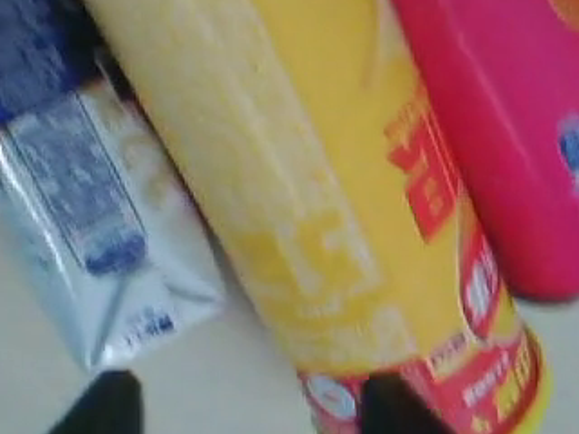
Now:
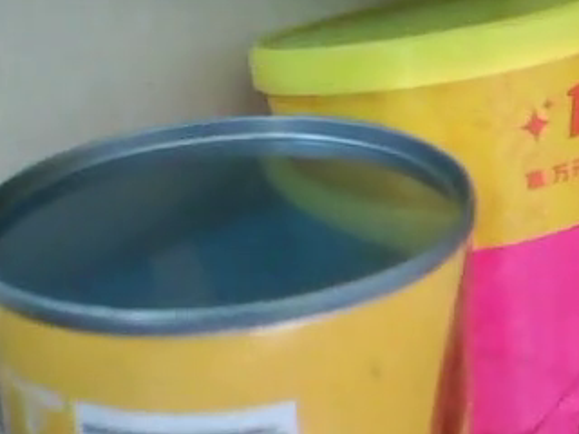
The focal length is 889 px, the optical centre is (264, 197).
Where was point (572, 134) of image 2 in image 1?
out of view
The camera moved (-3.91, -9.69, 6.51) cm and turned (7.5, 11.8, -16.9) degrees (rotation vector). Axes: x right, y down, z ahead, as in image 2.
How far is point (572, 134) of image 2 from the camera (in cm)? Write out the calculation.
Match in image 1: out of view, so can't triangulate
Depth ≈ 14.4 cm
